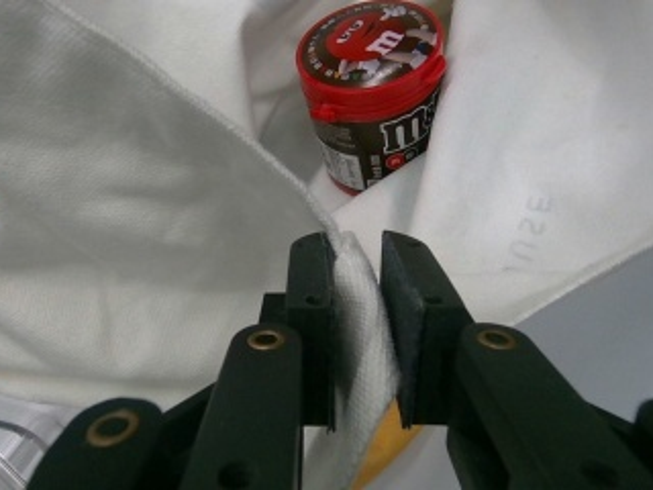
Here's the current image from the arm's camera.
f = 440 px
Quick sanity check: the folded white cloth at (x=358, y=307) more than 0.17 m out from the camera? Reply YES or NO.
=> NO
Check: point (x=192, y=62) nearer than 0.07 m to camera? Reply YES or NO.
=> NO
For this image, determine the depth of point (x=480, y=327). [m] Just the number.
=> 0.07
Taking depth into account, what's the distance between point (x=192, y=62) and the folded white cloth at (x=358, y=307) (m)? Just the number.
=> 0.14
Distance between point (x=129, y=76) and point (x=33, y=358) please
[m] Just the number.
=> 0.08
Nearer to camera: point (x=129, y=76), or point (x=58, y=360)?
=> point (x=129, y=76)
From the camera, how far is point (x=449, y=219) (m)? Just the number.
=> 0.17
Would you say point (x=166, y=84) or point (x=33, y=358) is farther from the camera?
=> point (x=33, y=358)
